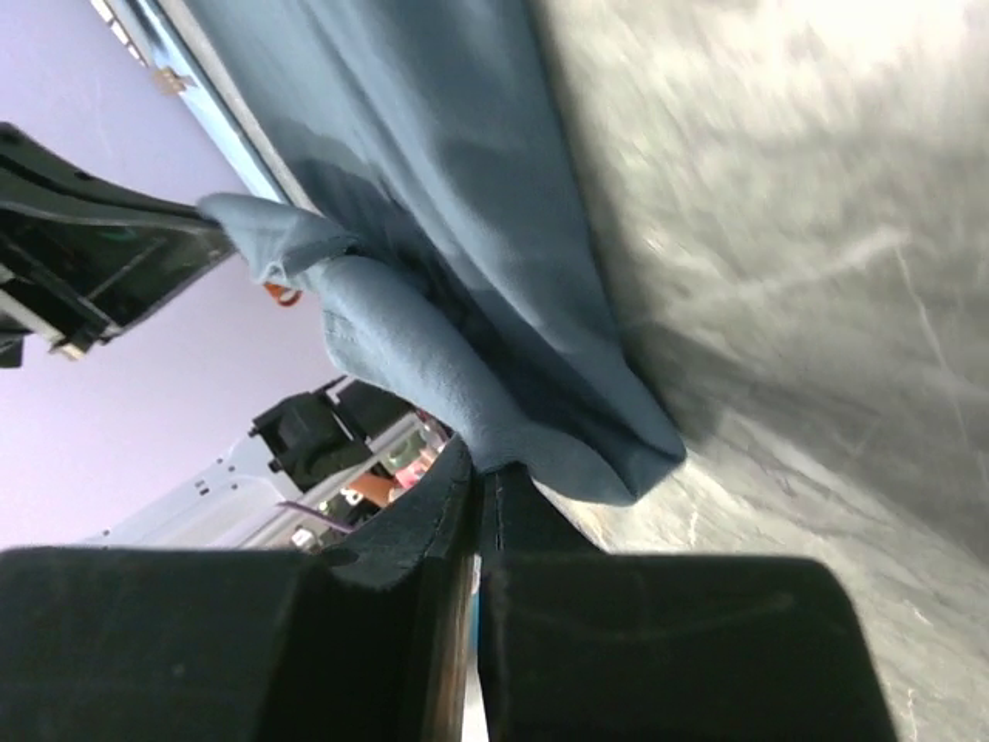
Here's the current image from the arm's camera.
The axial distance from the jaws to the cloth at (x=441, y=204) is 1.7 cm.
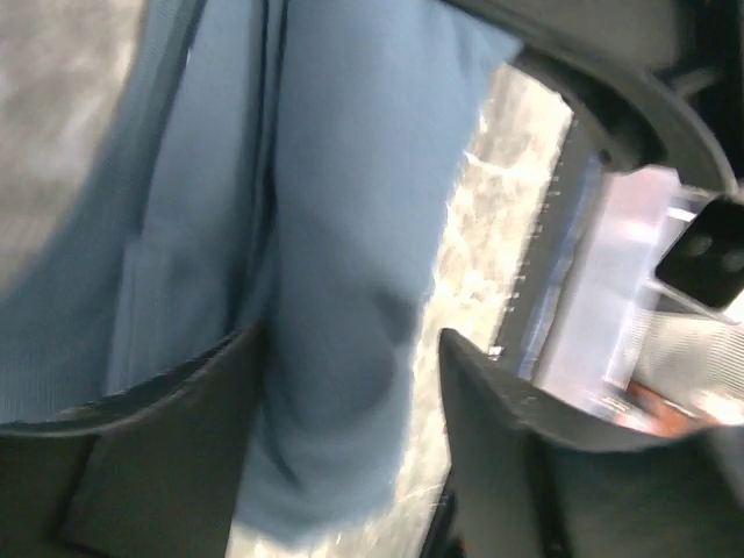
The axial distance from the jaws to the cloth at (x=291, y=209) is 2.1 cm.
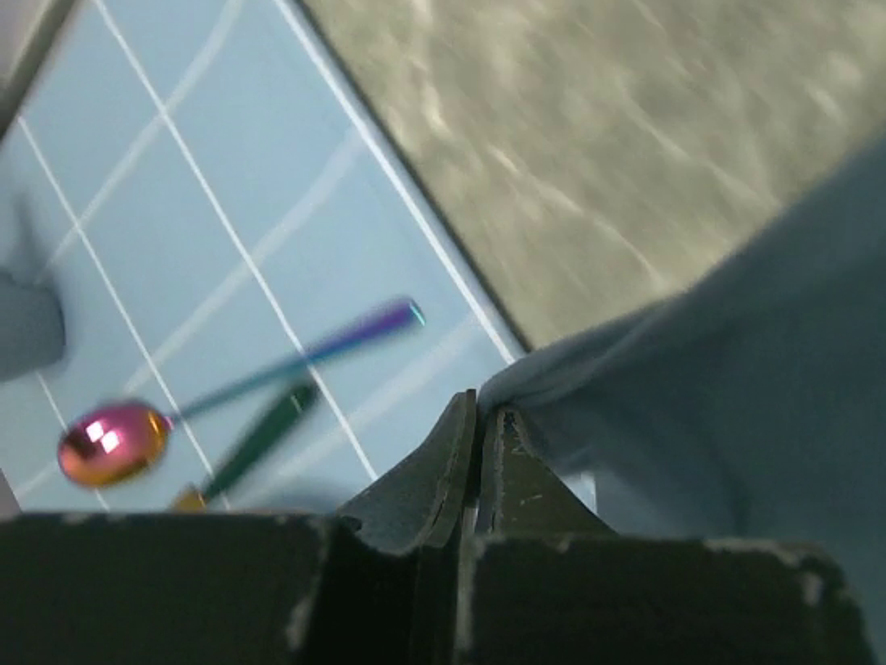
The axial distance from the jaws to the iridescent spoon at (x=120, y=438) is 6.5 cm.
